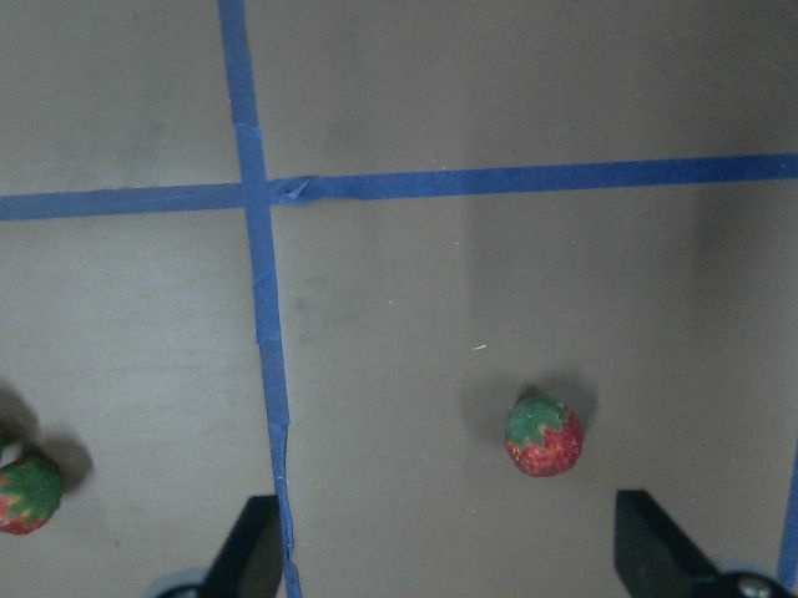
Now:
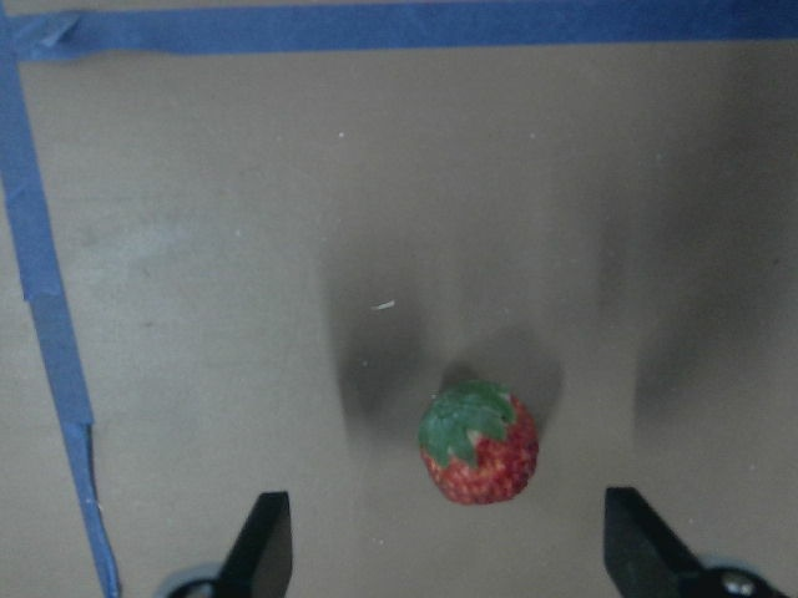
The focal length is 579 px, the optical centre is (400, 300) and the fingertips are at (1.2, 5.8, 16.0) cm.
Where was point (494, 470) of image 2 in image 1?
[555, 450]
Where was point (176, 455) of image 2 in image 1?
[341, 446]
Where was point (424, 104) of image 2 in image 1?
[506, 225]
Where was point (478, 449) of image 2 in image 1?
[545, 436]
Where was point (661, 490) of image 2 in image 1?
[669, 475]
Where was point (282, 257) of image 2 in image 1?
[417, 317]
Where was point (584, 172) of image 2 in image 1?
[607, 263]
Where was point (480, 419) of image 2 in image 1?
[545, 418]
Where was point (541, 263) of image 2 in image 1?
[581, 319]
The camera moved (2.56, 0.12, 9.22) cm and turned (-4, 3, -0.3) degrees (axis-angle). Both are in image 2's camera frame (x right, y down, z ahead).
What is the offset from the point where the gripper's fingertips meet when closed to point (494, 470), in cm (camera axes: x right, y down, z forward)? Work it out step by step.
Same point in image 1: (555, 450)
Lens distortion: small
Without the rotation = (555, 450) rotated by (4, -3, 0.3) degrees = (520, 407)
Parallax in y = 407 − 470 = -63 px
Pixels from centre = 407 − 300 = 107 px
Depth = (focal length × move down − pixels from centre × move ahead) / parallax = (579 × 0.12 − 107 × 9.22) / (-63) = (69.48 − 986.54) / (-63) = -917.06 / (-63) = 14.6 cm
Right of the camera = (x − centre x) × depth / focal length = (494 − 400) × 14.6 / 579 = 2.4 cm
Down from the camera = (y − centre y) × depth / focal length = (470 − 300) × 14.6 / 579 = 4.3 cm
From the fingertips = (right, down, depth) − fingertips = (2.4, 4.3, 14.6) − (1.2, 5.8, 16.0) = (1.2, -1.5, -1.4) cm
Between the fingers? maybe
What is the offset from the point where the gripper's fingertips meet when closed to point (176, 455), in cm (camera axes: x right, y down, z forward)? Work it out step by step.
Same point in image 1: (341, 446)
Lens distortion: small
Without the rotation = (341, 446) rotated by (4, -3, 0.3) degrees = (311, 404)
Parallax in x = 311 − 176 = 135 px
Pixels from centre = 311 − 400 = -89 px
Depth = (focal length × move right − pixels from centre × move ahead) / parallax = (579 × 2.56 − (-89) × 9.22) / 135 = (1482.24 − (-820.58)) / 135 = 2302.82 / 135 = 17.1 cm
Right of the camera = (x − centre x) × depth / focal length = (176 − 400) × 17.1 / 579 = -6.6 cm
Down from the camera = (y − centre y) × depth / focal length = (455 − 300) × 17.1 / 579 = 4.6 cm
From the fingertips = (right, down, depth) − fingertips = (-6.6, 4.6, 17.1) − (1.2, 5.8, 16.0) = (-7.8, -1.2, 1.1) cm
Between the fingers? no
